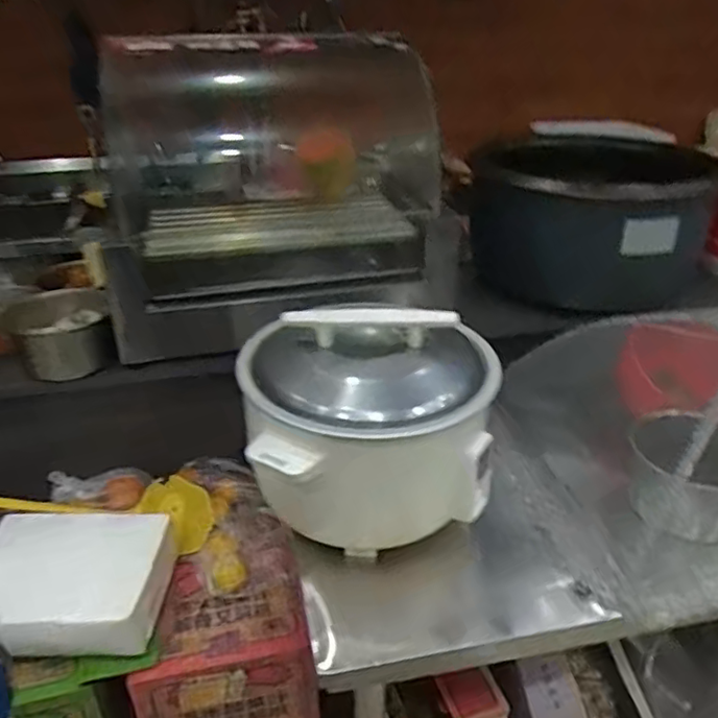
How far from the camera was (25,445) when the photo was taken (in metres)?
1.126

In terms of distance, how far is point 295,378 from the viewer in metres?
0.813

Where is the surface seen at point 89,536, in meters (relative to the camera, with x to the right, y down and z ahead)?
(-0.430, 0.284, 1.026)

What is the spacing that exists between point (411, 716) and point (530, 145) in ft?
3.735

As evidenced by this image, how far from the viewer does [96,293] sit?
3.548ft

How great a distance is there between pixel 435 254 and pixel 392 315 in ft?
1.083

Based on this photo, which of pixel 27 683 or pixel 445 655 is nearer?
pixel 445 655

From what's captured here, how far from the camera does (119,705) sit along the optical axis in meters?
0.904

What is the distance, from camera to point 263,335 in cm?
89.7

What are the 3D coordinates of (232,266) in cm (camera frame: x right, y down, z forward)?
(-20.4, -14.9, 103.6)

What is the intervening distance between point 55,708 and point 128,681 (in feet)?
0.326

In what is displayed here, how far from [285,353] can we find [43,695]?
1.854 feet

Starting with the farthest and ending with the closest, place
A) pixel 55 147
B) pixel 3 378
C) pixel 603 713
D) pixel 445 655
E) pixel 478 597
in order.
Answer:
1. pixel 55 147
2. pixel 603 713
3. pixel 3 378
4. pixel 478 597
5. pixel 445 655

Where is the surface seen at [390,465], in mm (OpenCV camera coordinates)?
(39, 131, 785)

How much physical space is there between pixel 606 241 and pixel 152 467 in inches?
39.65

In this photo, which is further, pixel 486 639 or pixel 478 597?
pixel 478 597

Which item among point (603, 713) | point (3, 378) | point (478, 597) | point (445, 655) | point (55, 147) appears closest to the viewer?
point (445, 655)

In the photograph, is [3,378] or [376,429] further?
[3,378]

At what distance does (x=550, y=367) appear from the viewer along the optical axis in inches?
43.62

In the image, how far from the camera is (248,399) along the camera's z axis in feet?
2.704

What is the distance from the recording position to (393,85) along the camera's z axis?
118.0 cm

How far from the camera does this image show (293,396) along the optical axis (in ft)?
2.615

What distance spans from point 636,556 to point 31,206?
78.68 inches
